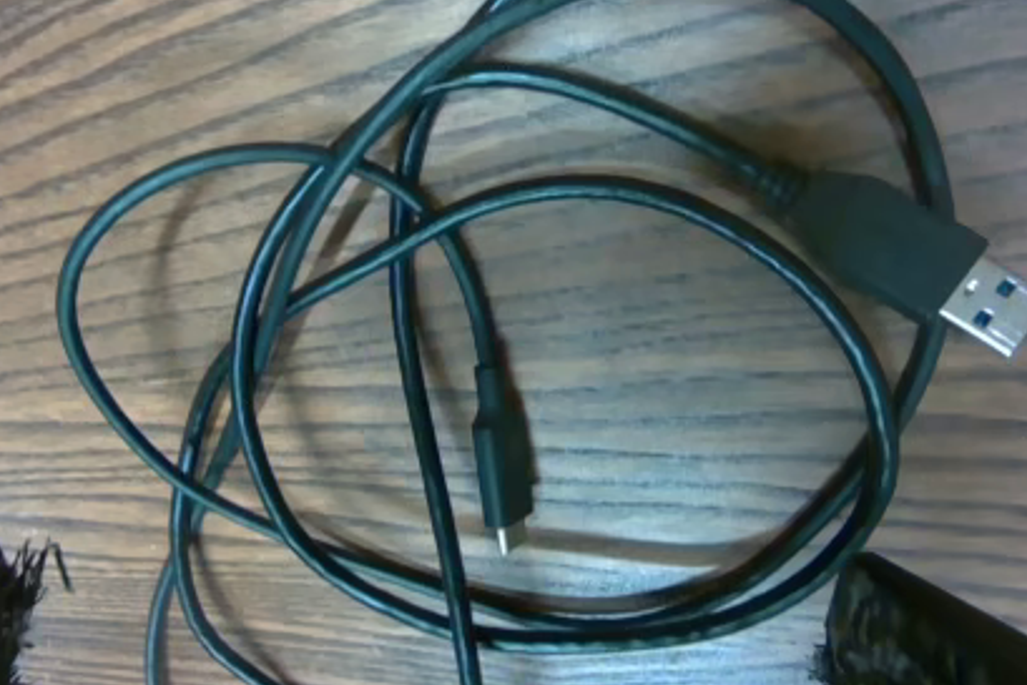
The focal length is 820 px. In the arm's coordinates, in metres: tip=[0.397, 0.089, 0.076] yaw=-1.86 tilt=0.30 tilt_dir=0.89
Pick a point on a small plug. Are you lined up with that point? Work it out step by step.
Small plug: at (503, 445)
Going straight down, the gripper lands at: (547, 341)
Offset right in the picture ≈ -0.008 m
Offset up in the picture ≈ -0.022 m
Picture right, in the arm's axes = (cos(yaw), sin(yaw)) = (cos(-1.86), sin(-1.86)) = (-0.285, -0.958)
Picture up, in the arm's axes = (-sin(yaw), cos(yaw)) = (0.958, -0.285)
Move = offset right × picture right + offset up × picture up = -0.008 × (-0.285, -0.958) + (-0.022) × (0.958, -0.285) = (-0.019, 0.014) m
Target = tip + move = (0.397, 0.089) + (-0.019, 0.014) = (0.378, 0.103) m
Distance to move = √((-0.019)² + 0.014²) = 0.024 m
Lined up (within 0.02 m)? 0.024 ≥ 0.02, so no
